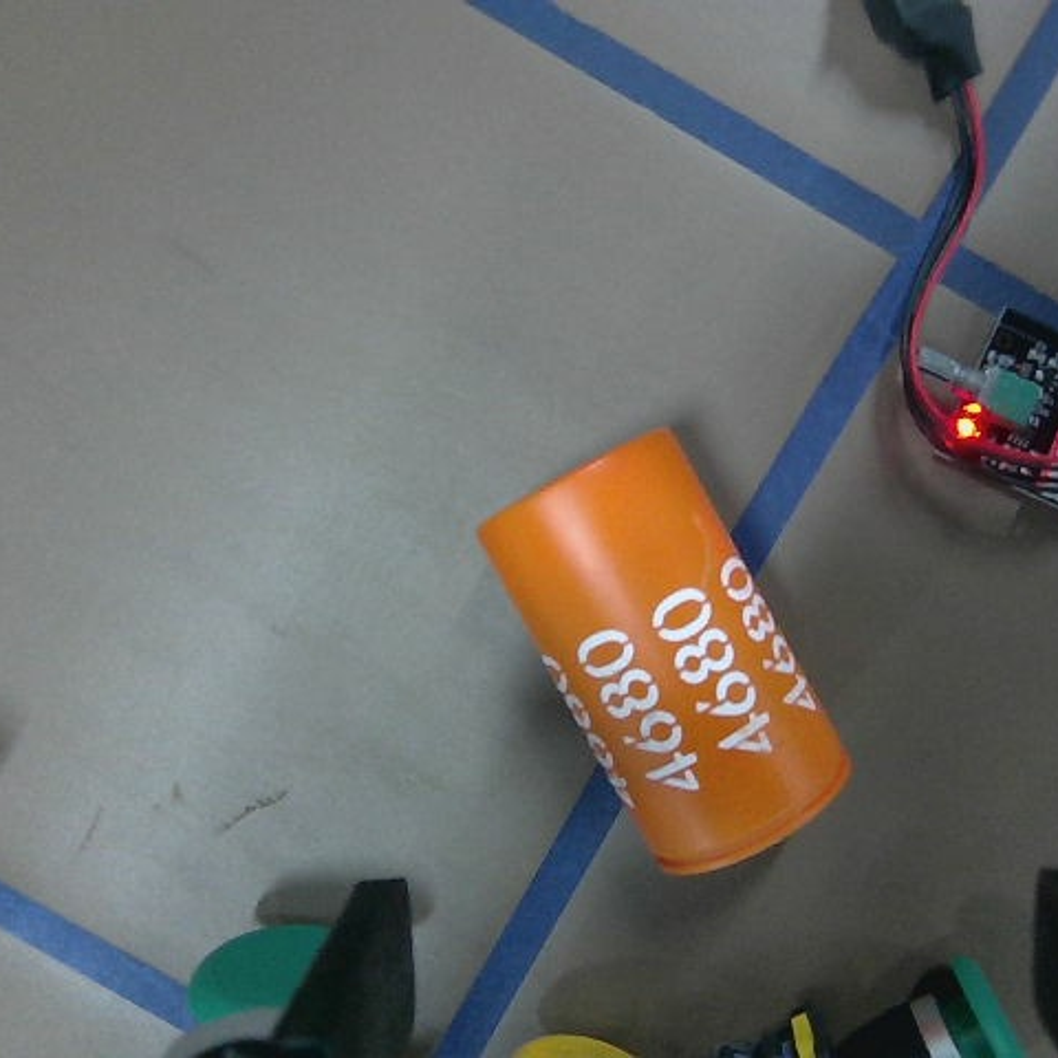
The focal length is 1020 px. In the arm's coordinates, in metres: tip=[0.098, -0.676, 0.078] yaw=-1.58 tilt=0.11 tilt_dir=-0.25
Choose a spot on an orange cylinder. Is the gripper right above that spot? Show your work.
Orange cylinder: pixel (668, 660)
Where the gripper would land: (696, 835)
Error right in the picture ≈ -0.005 m
Error up in the picture ≈ 0.034 m
Picture right, in the arm's axes = (cos(yaw), sin(yaw)) = (cos(-1.58), sin(-1.58)) = (-0.009, -1.000)
Picture up, in the arm's axes = (-sin(yaw), cos(yaw)) = (1.000, -0.009)
Move = error right * picture right + error up * picture up = -0.005 * (-0.009, -1.000) + 0.034 * (1.000, -0.009) = (0.034, 0.005) m
New position = tip + move = (0.098, -0.676) + (0.034, 0.005) = (0.132, -0.671) m
Distance to move = sqrt(0.034^2 + 0.005^2) = 0.034 m
Lined up (within 0.02 m)? 0.034 >= 0.02, so no
